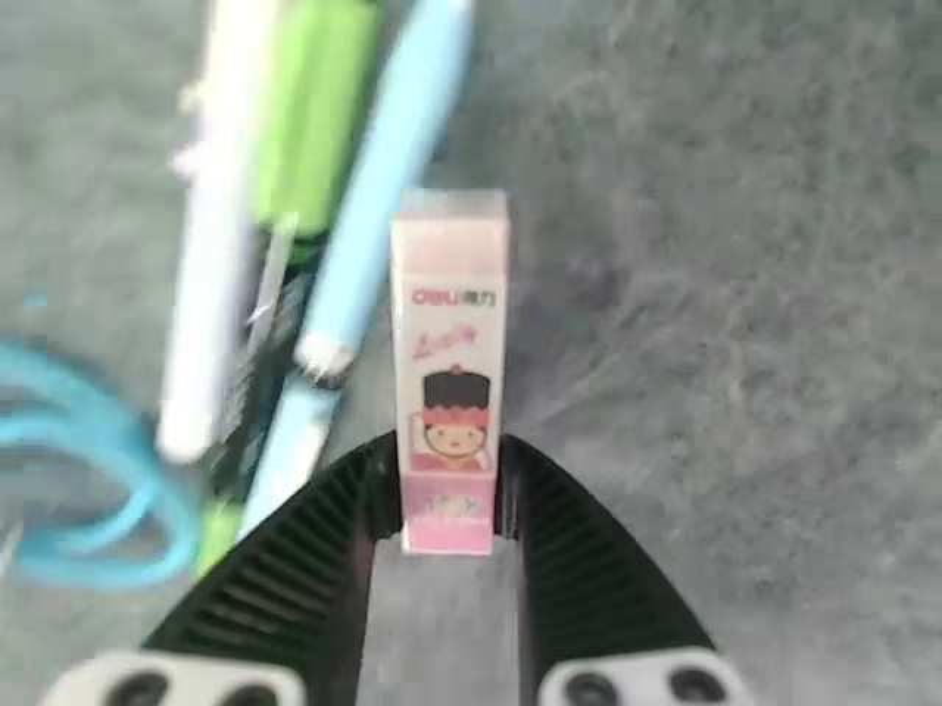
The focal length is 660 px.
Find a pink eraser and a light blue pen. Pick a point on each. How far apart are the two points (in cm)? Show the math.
Pink eraser: at (449, 368), depth ≈ 10.5 cm
Light blue pen: at (376, 191), depth ≈ 12.4 cm
Offset in the image plane ≈ 3.6 cm
Depth offset = 12.4 − 10.5 = 1.9 cm
Distance = √(offset in the image plane² + depth offset²) = √(3.6² + 1.9²) = 4.1 cm
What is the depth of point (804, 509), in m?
0.165
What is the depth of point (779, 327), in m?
0.146
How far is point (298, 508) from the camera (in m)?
0.104
